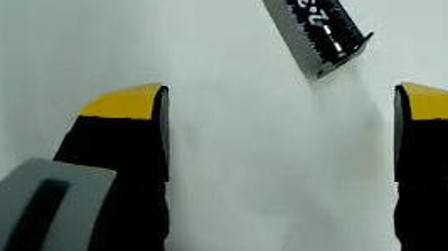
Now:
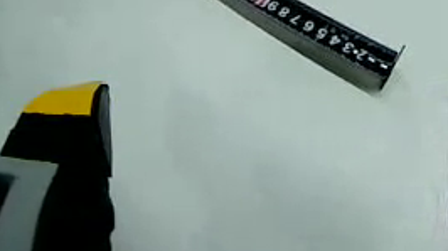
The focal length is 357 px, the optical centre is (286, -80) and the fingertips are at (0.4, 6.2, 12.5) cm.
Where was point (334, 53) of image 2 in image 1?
out of view
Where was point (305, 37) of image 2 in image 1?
out of view
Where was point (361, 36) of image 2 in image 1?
out of view
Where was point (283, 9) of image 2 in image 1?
out of view
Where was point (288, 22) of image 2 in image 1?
out of view
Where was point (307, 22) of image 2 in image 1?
out of view
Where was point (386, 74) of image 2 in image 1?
[337, 63]
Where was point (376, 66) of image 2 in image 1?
[328, 45]
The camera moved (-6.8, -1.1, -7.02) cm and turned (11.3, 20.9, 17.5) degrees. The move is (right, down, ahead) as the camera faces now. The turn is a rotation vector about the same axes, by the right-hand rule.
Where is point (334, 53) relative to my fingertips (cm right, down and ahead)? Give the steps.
Same point in image 1: out of view, so can't triangulate
Estimated depth ≈ 20.7 cm
Right of the camera ≈ 2.9 cm
Down from the camera ≈ 8.1 cm
From the fingertips = (right, down, depth) − fingertips = (2.9, 8.1, 20.7) − (0.4, 6.2, 12.5) = (2.5, 1.9, 8.2) cm
Would closing now pinch that exact spot? no
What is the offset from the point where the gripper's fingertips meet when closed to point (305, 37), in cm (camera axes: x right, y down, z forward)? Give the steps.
Same point in image 1: out of view, so can't triangulate
Estimated depth ≈ 21.6 cm
Right of the camera ≈ 1.2 cm
Down from the camera ≈ 7.4 cm
From the fingertips = (right, down, depth) − fingertips = (1.2, 7.4, 21.6) − (0.4, 6.2, 12.5) = (0.8, 1.2, 9.1) cm
Would closing now pinch that exact spot? no
